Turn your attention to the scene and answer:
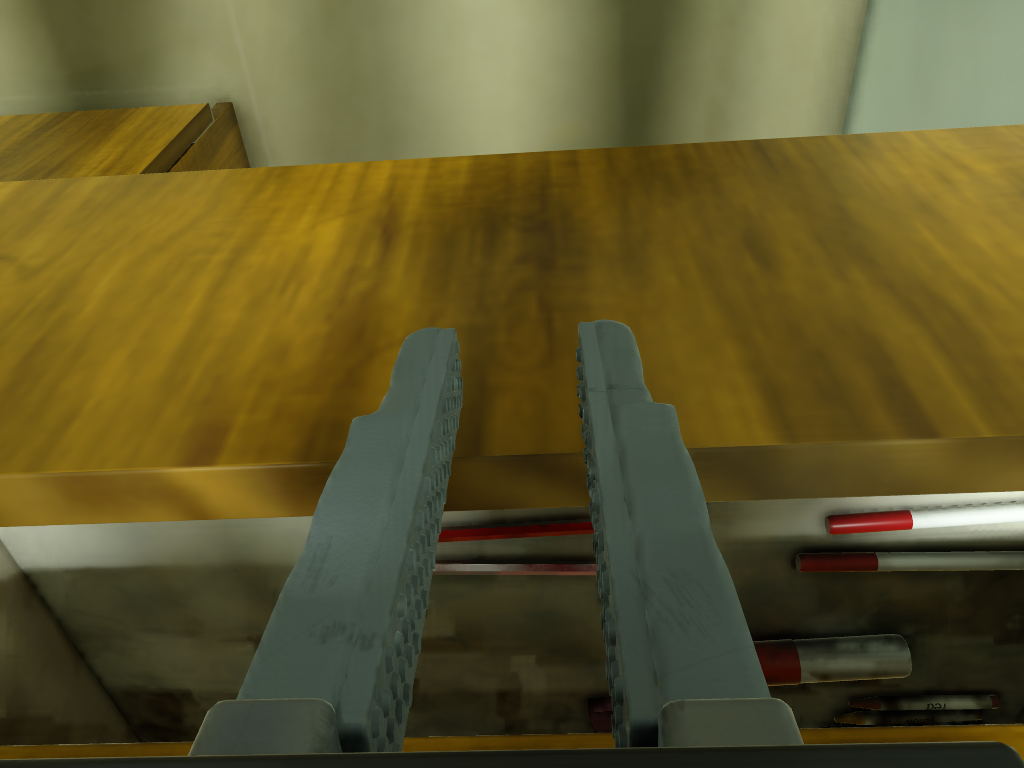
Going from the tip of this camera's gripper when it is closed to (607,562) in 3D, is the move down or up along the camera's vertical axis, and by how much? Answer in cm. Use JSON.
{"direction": "down", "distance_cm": 2.8}

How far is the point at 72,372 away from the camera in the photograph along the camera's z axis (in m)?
0.21

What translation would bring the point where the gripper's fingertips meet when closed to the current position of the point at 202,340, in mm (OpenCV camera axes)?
(-90, -7, 56)

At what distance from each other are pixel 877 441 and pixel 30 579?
45.1 cm

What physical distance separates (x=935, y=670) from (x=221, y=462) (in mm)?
474

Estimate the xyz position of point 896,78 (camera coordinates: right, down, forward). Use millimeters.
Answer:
(362, -288, 738)

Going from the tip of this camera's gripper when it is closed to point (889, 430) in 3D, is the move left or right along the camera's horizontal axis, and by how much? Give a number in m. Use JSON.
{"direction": "right", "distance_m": 0.084}

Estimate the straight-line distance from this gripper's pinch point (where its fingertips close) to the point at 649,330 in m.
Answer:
0.06

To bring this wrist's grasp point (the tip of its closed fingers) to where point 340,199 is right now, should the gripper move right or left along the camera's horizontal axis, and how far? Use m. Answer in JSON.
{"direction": "left", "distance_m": 0.066}

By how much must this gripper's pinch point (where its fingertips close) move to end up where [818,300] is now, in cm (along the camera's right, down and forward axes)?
(8.5, -1.8, 5.2)

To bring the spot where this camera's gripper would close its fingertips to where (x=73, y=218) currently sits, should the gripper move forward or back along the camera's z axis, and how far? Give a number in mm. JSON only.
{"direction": "forward", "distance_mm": 129}

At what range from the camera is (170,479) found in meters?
0.18

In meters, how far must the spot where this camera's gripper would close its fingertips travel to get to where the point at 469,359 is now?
0.04

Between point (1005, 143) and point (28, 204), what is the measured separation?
38.1 centimetres

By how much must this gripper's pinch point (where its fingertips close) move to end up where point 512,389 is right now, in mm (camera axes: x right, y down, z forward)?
(-1, 7, 29)

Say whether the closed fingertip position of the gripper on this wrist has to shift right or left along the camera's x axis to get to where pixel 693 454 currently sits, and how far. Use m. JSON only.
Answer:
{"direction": "right", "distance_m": 0.039}

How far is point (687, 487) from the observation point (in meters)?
0.11

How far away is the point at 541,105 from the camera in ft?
2.83

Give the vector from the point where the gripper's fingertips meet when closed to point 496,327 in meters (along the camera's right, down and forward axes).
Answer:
(-0.006, -0.011, 0.052)

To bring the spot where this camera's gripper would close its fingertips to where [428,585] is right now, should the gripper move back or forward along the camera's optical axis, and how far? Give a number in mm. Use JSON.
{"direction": "back", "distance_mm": 52}
